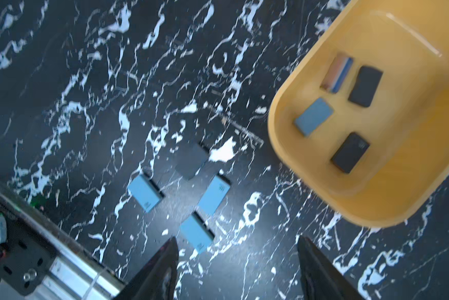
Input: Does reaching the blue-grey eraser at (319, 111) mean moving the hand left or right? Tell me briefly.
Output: right
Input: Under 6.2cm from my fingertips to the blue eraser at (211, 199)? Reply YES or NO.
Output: NO
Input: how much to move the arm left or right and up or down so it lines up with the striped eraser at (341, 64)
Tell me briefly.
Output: 12.5cm right and 7.7cm up, then it's aligned.
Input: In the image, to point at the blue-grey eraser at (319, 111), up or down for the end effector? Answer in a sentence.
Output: It's up.
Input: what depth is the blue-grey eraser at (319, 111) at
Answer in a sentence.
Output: It's roughly 21.8cm from the lens.
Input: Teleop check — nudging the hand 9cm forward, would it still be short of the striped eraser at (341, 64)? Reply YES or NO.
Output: YES
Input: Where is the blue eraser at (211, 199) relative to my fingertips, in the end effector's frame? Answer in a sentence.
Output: The gripper should go 3.8cm left, 7.1cm down and 11.2cm forward.
